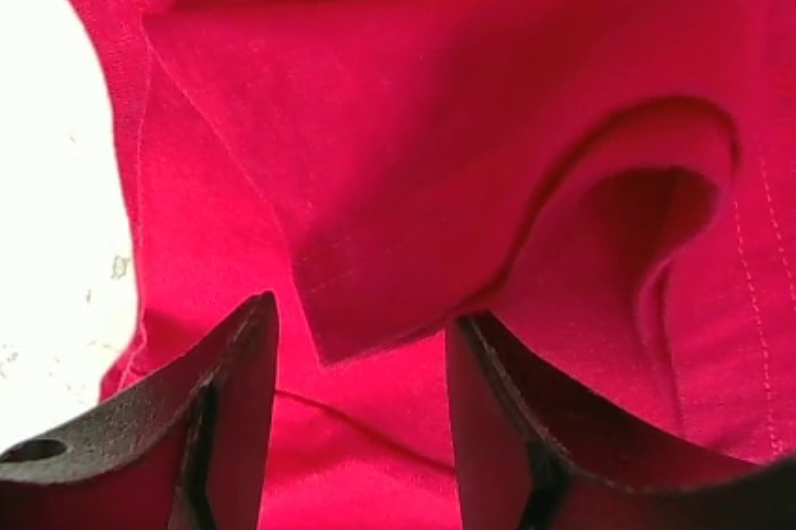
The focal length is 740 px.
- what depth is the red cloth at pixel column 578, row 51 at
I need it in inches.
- Roughly 4.7 in
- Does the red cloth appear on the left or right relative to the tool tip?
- Right
